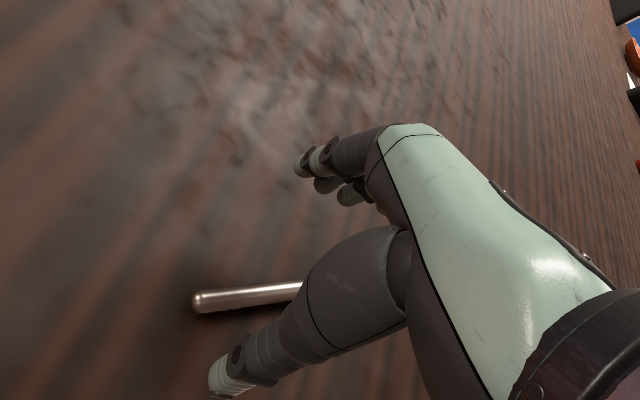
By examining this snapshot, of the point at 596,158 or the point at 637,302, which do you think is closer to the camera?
the point at 637,302

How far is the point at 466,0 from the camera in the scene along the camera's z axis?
2.167 ft

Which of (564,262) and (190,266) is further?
(190,266)

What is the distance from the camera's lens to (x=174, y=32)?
26.6cm

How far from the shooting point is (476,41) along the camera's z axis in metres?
0.64

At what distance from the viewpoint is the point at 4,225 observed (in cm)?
17.8

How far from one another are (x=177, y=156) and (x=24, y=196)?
0.08 meters

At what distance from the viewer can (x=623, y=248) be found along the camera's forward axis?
881mm

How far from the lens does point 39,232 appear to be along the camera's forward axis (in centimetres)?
18.6

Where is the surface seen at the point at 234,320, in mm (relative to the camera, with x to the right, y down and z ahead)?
(-54, 76, 237)

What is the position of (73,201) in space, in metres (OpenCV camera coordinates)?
(-0.130, 0.001, 0.199)

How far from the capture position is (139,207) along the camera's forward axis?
219 mm

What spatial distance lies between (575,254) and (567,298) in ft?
0.04

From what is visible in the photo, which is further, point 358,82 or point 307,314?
point 358,82

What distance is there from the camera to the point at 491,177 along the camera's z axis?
531mm

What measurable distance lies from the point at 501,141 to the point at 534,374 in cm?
59.6

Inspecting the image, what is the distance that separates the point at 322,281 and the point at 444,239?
0.123 feet

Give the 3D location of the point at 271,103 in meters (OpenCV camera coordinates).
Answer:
(-0.039, -0.078, 0.306)

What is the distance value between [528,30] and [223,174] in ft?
2.94

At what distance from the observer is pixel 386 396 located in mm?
300

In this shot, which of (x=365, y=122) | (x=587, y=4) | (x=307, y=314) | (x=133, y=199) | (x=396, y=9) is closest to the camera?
(x=307, y=314)

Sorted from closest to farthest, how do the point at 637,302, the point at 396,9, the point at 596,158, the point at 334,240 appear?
1. the point at 637,302
2. the point at 334,240
3. the point at 396,9
4. the point at 596,158

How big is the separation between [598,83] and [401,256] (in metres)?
1.51
